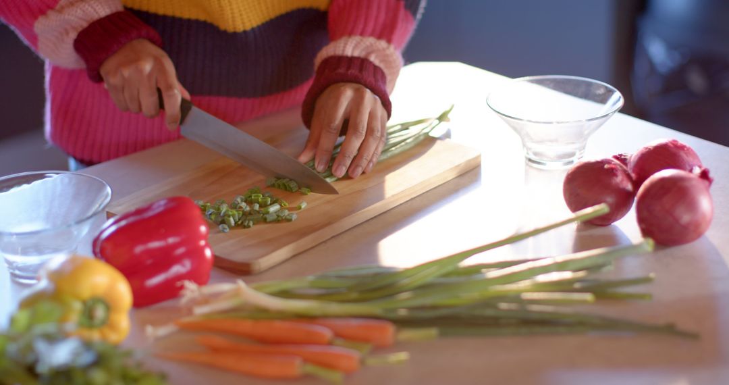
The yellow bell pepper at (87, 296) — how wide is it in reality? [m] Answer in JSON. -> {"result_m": 0.076}
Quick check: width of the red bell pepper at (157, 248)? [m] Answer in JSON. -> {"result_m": 0.080}
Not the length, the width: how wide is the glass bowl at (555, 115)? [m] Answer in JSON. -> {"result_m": 0.129}
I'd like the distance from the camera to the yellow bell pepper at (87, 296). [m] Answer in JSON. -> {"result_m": 0.915}
